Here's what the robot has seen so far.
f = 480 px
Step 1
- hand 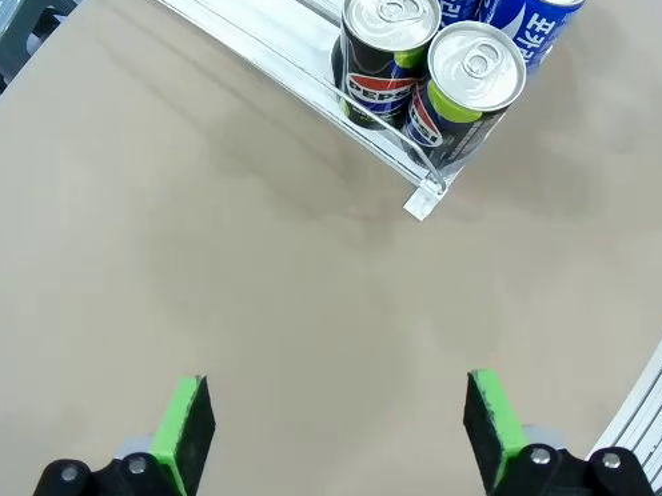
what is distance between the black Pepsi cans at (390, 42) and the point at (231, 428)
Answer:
Approximately 27.8 centimetres.
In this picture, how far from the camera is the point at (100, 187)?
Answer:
Approximately 35.2 centimetres.
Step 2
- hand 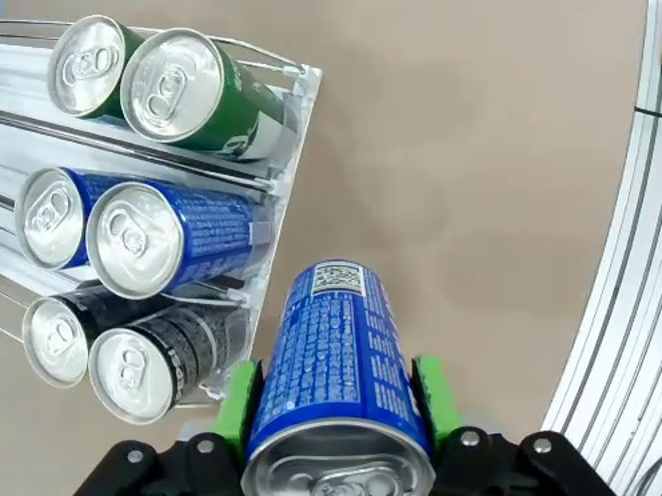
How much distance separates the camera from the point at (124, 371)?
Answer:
Approximately 23.1 centimetres.
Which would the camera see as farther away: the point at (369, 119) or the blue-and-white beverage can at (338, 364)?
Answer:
The point at (369, 119).
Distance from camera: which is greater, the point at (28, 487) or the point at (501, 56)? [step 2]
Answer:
The point at (28, 487).
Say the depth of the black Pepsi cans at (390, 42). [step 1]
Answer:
Approximately 22.9 centimetres.
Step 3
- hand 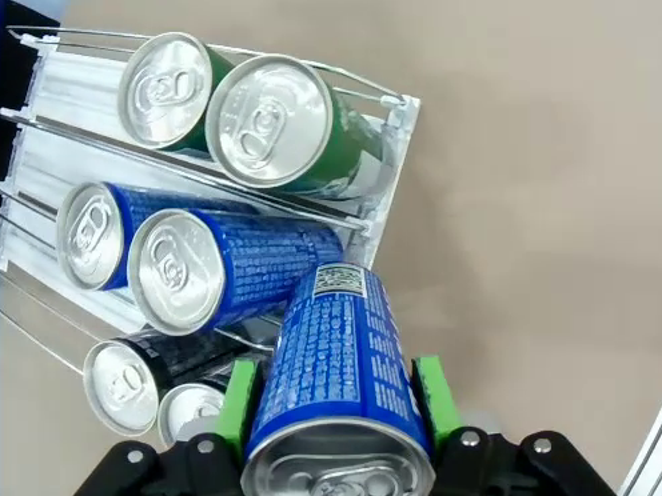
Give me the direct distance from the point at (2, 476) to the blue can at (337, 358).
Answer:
Approximately 60.6 centimetres.
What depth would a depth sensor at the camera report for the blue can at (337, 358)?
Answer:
Approximately 12.7 centimetres.
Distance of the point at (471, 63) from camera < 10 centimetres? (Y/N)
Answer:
N.
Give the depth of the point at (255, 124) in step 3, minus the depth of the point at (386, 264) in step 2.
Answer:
-15.2 centimetres.
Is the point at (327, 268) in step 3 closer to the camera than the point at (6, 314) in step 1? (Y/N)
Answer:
Y.
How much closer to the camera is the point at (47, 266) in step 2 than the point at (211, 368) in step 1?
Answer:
11.7 centimetres.
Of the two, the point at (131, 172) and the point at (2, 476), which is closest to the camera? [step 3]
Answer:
The point at (131, 172).
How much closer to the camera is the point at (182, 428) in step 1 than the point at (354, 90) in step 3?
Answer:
19.5 centimetres.
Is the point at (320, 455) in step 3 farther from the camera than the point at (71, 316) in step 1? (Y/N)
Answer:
N.
